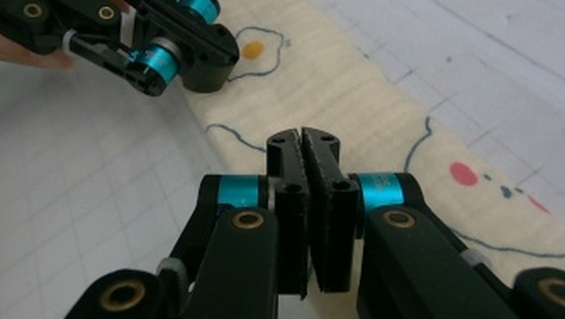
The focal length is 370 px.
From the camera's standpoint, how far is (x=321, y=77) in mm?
155

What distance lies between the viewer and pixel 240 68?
166 millimetres

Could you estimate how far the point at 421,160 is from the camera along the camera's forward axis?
0.111 metres

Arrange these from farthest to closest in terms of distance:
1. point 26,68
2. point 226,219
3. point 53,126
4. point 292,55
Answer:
point 26,68 > point 53,126 > point 292,55 > point 226,219

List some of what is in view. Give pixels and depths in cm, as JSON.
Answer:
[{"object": "cloth", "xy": [350, 78], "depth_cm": 14.8}]

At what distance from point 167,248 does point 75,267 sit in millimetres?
48

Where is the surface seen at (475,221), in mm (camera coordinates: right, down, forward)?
(49, 16, 96)

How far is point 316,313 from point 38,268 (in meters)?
0.139

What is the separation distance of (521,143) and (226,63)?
108 mm

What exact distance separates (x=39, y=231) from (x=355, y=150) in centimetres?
16.1

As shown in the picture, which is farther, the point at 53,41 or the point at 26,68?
the point at 26,68

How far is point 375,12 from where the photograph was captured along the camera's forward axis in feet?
0.573

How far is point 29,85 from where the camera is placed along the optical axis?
0.240 meters

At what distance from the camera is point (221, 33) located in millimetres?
144

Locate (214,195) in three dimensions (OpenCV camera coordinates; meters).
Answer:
(-0.015, 0.008, 0.082)

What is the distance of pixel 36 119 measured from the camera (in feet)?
0.724

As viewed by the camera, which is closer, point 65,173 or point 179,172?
point 179,172

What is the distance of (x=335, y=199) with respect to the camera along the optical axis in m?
0.076
